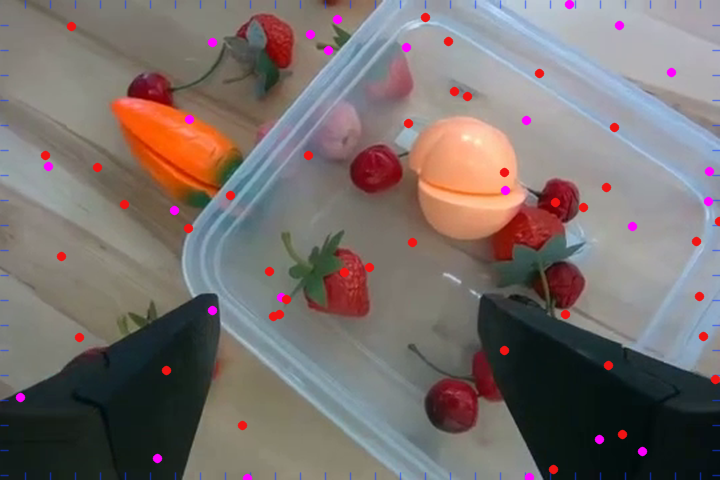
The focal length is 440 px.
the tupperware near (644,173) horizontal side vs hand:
right
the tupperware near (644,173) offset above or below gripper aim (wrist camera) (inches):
up 0.2
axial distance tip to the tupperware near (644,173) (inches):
6.0
